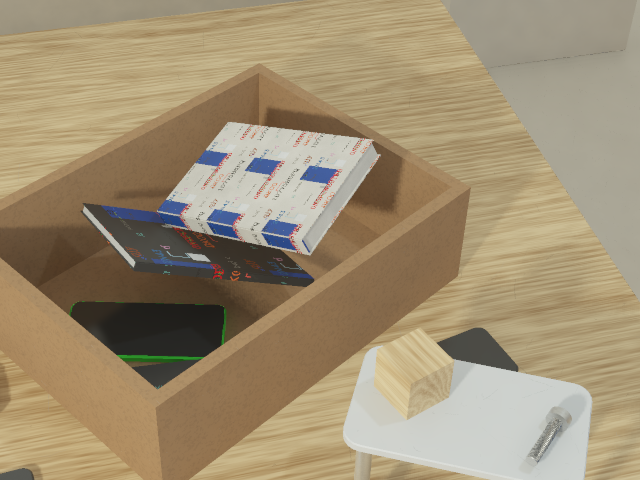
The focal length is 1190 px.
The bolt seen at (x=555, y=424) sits 92.7 cm from the camera.
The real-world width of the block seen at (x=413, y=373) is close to 6.4 cm.
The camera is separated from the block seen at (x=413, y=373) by 92.3 cm.
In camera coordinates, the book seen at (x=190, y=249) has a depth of 114.2 cm.
